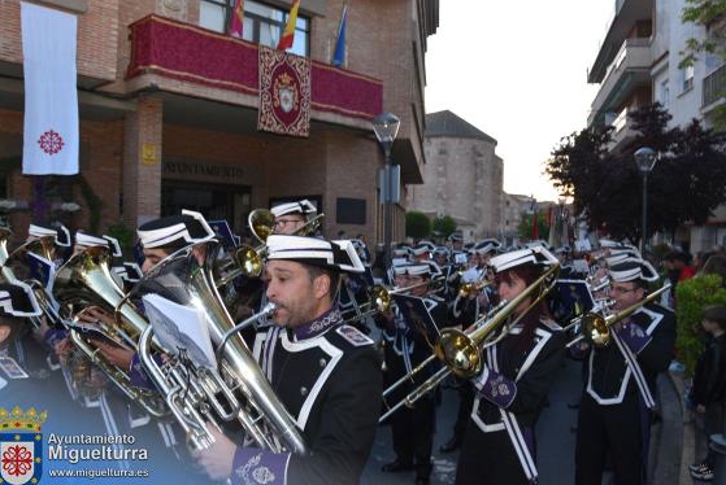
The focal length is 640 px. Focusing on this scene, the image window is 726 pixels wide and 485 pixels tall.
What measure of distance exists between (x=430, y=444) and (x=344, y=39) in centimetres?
1443

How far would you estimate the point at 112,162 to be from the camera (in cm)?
1510

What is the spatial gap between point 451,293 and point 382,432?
394 centimetres

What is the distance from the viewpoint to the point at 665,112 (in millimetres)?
18917

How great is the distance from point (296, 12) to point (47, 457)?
566 inches

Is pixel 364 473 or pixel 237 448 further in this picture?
pixel 364 473

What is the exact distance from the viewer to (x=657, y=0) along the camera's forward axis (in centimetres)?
2942

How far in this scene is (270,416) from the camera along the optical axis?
2.18 meters

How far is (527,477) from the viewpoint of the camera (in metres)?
3.41

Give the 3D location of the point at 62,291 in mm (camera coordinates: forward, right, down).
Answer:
(3686, -1734, 282)

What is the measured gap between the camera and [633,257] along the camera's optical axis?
15.7ft

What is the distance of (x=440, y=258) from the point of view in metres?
12.7

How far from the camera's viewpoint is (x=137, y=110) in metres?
14.0

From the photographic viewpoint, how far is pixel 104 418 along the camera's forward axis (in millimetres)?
3630

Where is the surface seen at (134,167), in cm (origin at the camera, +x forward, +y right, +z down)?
(1411, -505, -165)

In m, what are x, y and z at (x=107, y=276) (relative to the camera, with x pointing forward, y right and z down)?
(3.46, -1.39, 0.19)

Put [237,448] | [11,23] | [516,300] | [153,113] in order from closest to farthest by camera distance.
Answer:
1. [237,448]
2. [516,300]
3. [11,23]
4. [153,113]

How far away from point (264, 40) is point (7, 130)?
6.66 meters

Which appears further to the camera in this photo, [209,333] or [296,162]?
[296,162]

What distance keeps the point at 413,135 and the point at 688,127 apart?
853cm

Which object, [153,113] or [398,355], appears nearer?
[398,355]

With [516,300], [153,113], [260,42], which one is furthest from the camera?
[260,42]

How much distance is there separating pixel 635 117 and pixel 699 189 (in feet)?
9.86
